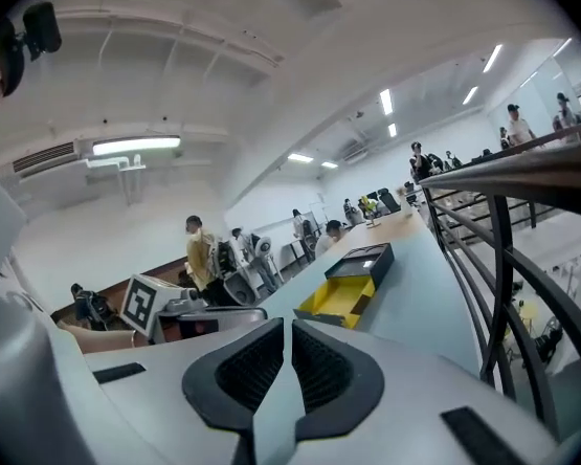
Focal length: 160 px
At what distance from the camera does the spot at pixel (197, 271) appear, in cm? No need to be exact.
The spot at pixel (197, 271) sits about 169 centimetres away.
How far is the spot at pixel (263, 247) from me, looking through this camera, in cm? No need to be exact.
Roughly 280 centimetres.
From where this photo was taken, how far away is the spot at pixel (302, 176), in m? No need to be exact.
It's roughly 5.97 metres from the lens.
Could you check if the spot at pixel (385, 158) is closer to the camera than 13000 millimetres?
Yep
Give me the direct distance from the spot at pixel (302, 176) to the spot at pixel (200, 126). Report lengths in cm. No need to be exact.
roughly 424 centimetres
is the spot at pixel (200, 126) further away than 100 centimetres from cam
Yep
